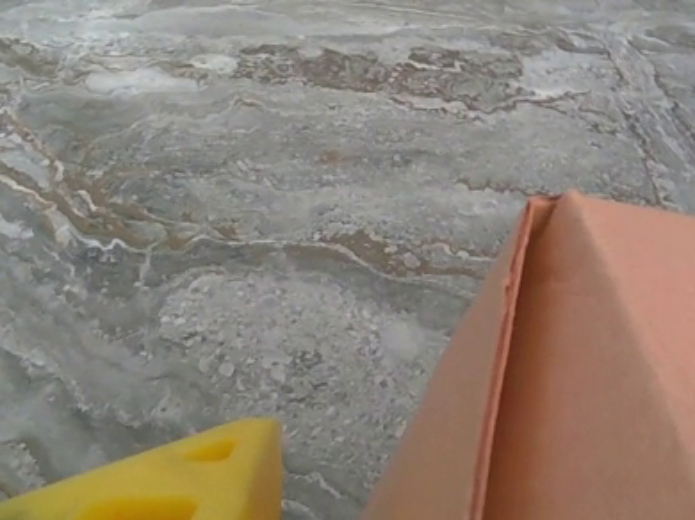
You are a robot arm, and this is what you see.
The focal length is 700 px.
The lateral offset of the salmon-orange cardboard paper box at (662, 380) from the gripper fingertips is 1.0 in right.
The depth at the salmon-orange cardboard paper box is 2.2 in.
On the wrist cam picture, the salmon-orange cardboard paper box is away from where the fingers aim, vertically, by 1.3 in up.
